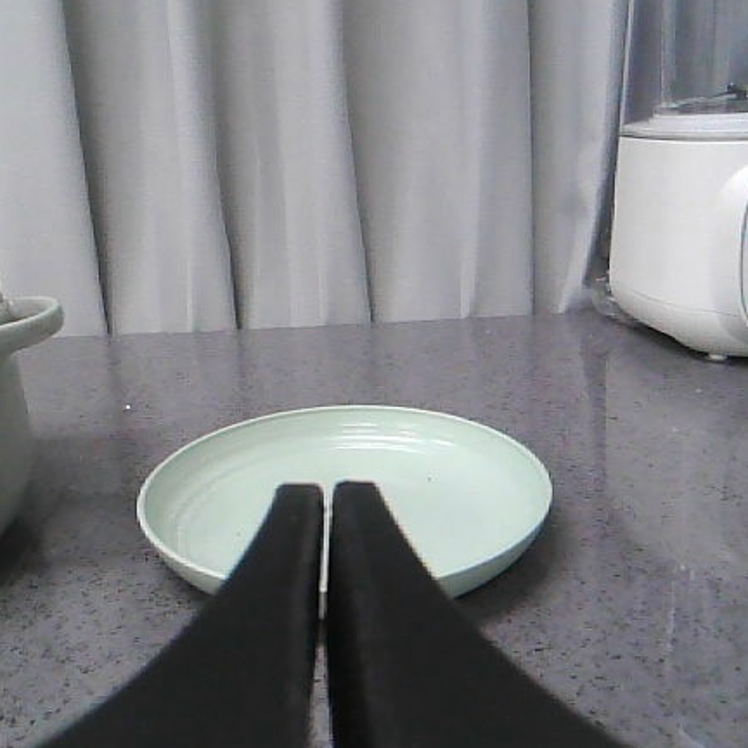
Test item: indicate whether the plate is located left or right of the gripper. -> Right
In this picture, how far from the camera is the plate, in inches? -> 17.3 in
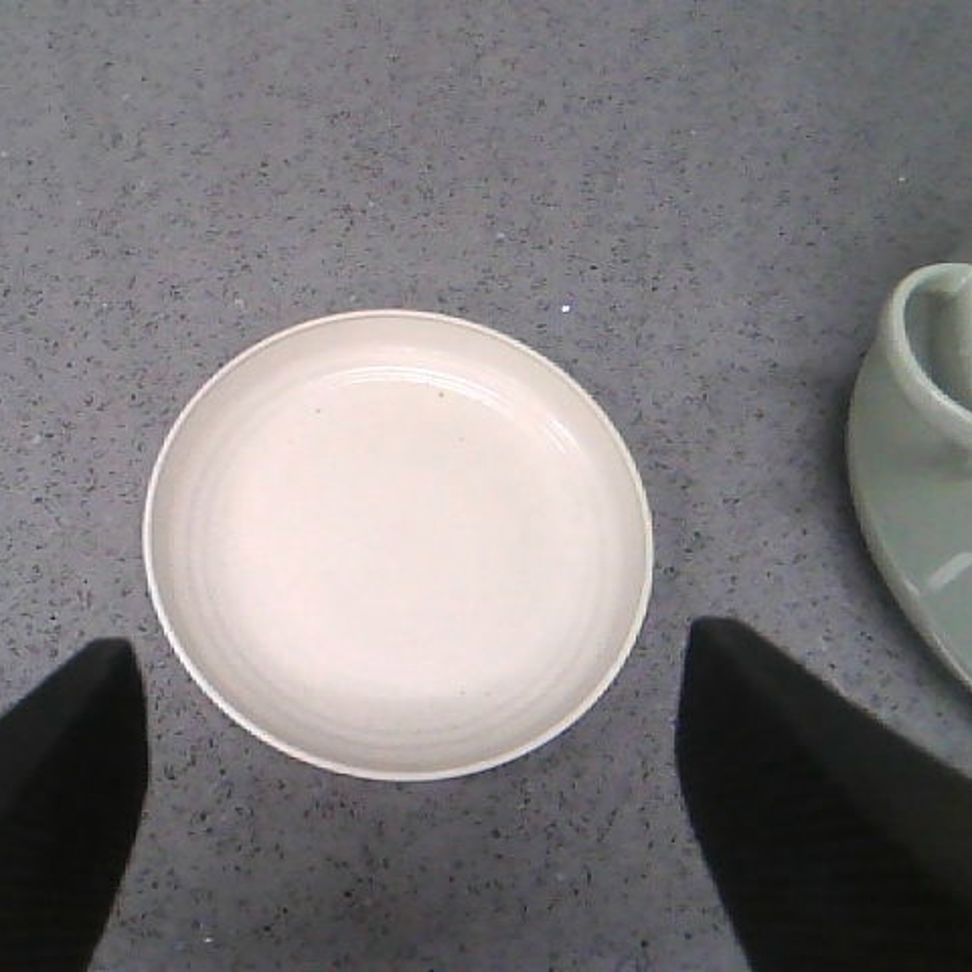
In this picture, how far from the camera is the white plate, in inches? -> 15.8 in
